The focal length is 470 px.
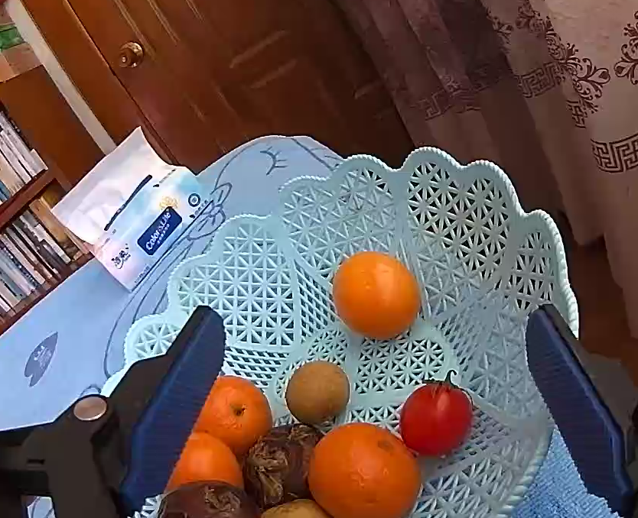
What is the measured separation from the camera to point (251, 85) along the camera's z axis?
123.5cm

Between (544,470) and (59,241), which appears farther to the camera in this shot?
(59,241)

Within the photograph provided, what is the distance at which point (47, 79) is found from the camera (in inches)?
44.33

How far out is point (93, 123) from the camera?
1252mm

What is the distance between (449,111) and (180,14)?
0.778 meters

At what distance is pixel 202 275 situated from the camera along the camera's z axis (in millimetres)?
265

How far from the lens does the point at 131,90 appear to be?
1216mm

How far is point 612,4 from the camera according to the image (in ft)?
1.267

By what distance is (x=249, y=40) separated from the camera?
116.7 cm

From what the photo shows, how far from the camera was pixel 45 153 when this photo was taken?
1.062 metres

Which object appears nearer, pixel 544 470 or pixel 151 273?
pixel 544 470

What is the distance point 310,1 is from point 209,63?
0.326 meters

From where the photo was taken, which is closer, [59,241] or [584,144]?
[584,144]

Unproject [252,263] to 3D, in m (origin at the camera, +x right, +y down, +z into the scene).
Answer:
(-0.038, 0.003, 0.268)

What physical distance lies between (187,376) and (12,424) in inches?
16.30

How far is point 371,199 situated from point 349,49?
3.589 ft

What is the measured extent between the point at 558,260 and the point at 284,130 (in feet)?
4.092

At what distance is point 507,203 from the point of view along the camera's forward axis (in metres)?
0.166

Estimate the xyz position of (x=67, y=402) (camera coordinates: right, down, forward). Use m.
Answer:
(-0.210, 0.125, 0.342)

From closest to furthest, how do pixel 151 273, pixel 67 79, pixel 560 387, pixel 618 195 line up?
1. pixel 560 387
2. pixel 151 273
3. pixel 618 195
4. pixel 67 79

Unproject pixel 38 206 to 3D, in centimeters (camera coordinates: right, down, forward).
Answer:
(-81.7, -12.0, 118.7)

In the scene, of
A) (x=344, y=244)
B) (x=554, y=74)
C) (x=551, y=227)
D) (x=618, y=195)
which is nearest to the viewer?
(x=551, y=227)

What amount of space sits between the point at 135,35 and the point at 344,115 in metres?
0.645
